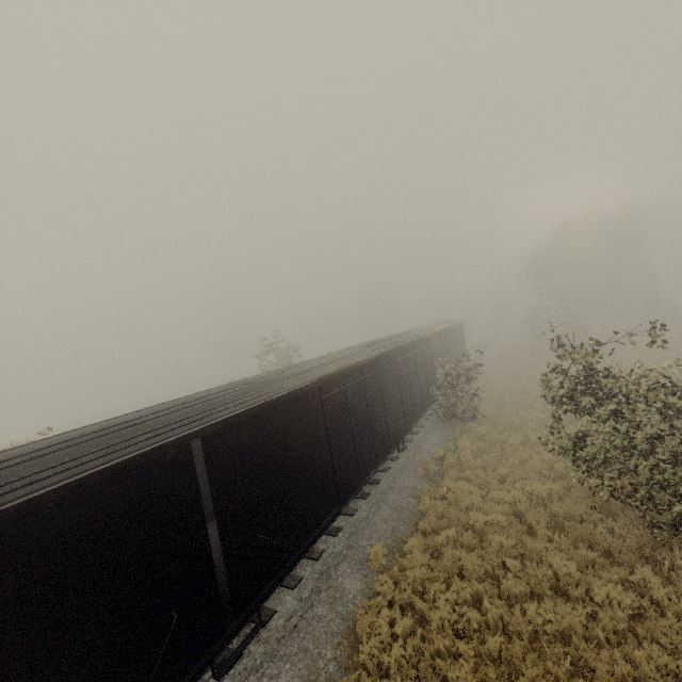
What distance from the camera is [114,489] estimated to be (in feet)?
15.3

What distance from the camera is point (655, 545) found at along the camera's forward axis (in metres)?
8.09

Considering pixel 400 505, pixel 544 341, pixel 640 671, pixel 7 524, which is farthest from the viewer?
pixel 544 341

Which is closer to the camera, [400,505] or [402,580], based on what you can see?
[402,580]

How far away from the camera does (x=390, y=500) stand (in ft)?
38.7

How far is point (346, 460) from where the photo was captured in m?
10.0

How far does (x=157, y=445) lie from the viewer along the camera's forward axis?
509 cm

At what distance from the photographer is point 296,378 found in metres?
9.10

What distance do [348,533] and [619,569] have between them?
6.52 m

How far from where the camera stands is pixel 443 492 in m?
12.1

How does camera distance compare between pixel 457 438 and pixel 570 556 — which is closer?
pixel 570 556

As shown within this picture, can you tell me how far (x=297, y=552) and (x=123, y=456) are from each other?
470 cm

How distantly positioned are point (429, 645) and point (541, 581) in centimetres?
299

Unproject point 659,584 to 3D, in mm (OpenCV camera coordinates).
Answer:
(6734, 5155, 7219)

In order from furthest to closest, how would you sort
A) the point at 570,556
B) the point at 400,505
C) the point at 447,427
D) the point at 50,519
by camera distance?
the point at 447,427 > the point at 400,505 > the point at 570,556 > the point at 50,519

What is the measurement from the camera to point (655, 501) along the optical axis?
7492mm

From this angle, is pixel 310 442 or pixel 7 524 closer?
pixel 7 524

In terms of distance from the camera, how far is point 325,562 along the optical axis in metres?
9.03

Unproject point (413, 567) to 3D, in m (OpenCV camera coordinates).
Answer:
(1.88, 5.84, 8.79)

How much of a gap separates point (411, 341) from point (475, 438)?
556 centimetres

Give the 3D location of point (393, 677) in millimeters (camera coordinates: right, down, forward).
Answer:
(947, 6039, 6125)

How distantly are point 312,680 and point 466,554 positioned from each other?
174 inches
